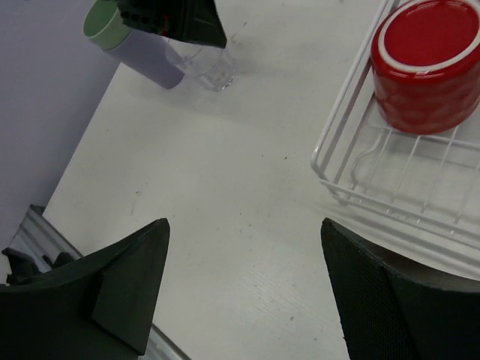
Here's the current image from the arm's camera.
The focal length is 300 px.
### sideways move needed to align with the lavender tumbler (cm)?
left by 16.4 cm

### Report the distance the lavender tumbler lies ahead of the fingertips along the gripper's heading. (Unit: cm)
37.1 cm

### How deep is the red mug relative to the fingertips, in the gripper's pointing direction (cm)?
13.5 cm

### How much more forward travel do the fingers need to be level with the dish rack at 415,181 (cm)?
11.9 cm

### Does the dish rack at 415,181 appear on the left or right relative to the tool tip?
right

